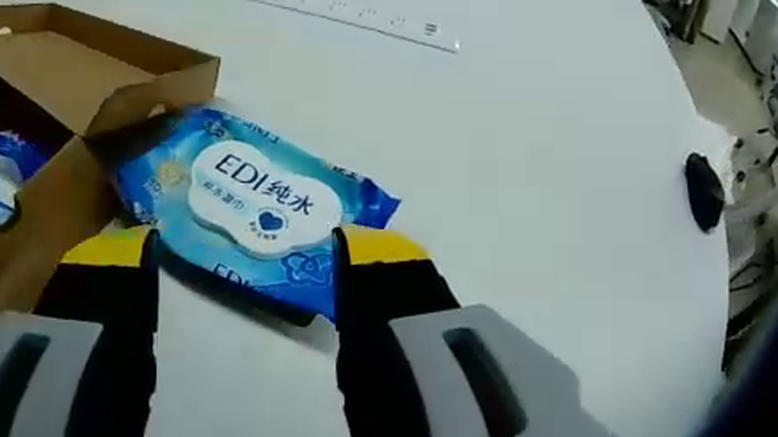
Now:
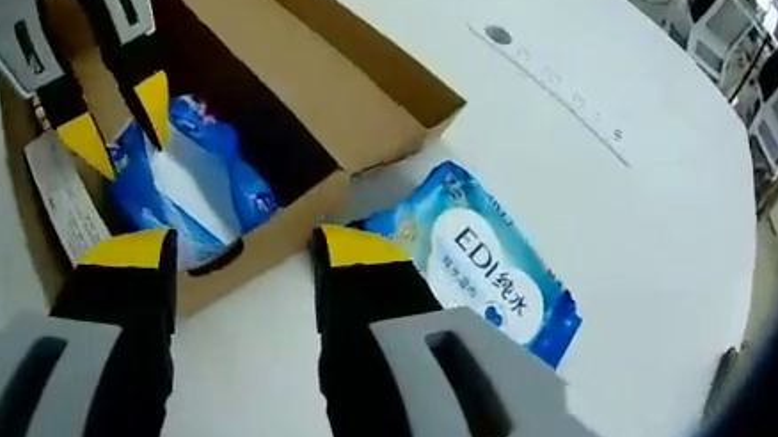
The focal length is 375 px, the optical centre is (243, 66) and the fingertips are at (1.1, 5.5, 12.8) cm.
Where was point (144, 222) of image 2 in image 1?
out of view
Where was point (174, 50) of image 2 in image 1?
out of view
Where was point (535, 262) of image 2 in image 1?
[315, 164]
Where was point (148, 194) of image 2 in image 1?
out of view
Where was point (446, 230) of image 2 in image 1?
[206, 161]
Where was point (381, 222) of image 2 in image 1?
[139, 170]
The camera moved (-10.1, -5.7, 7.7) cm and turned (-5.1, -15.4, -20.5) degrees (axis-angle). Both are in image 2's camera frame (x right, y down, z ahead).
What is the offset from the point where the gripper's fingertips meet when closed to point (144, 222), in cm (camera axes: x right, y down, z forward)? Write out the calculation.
Same point in image 1: out of view, so can't triangulate
Estimated depth: about 18.8 cm
Right of the camera: about -5.4 cm
Down from the camera: about 8.6 cm
Offset = (right, down, depth) - fingertips = (-5.4, 8.6, 18.8) - (1.1, 5.5, 12.8) = (-6.5, 3.1, 6.0) cm
Would the fingertips close on that exact spot? no
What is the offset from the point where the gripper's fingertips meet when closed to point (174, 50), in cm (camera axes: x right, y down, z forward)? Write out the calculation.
Same point in image 1: out of view, so can't triangulate
Estimated depth: about 32.0 cm
Right of the camera = (x - centre x) * depth / focal length = (174 - 243) * 32.0 / 375 = -5.9 cm
Down from the camera = (y - centre y) * depth / focal length = (50 - 66) * 32.0 / 375 = -1.4 cm
Offset = (right, down, depth) - fingertips = (-5.9, -1.4, 32.0) - (1.1, 5.5, 12.8) = (-7.0, -6.9, 19.2) cm
Would the fingertips close on that exact spot? no
